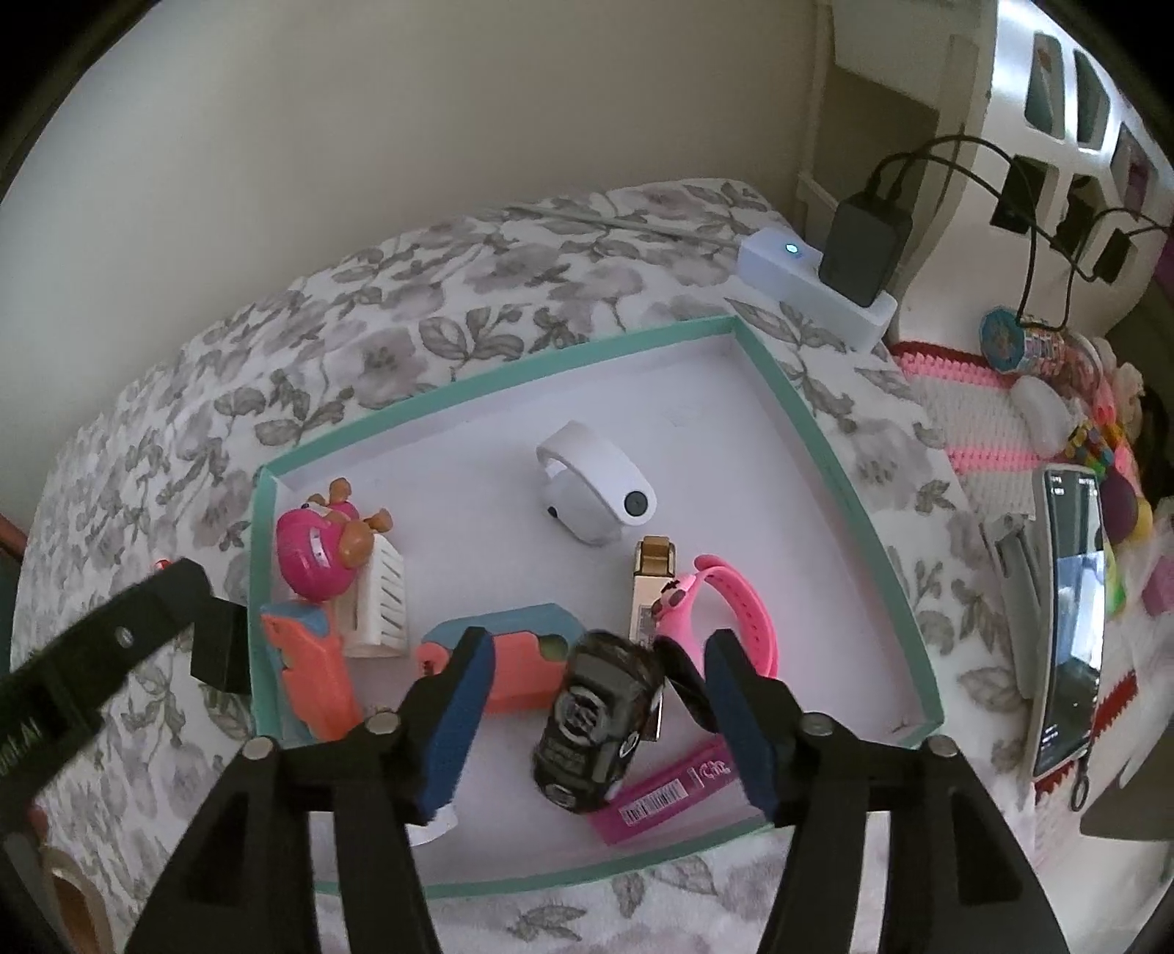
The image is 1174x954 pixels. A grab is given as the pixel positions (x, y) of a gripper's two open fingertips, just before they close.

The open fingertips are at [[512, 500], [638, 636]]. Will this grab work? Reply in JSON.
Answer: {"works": false, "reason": "misses"}

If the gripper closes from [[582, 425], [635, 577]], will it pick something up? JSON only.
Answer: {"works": true}

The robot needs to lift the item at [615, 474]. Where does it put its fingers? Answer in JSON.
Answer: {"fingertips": [[517, 509], [682, 481]]}

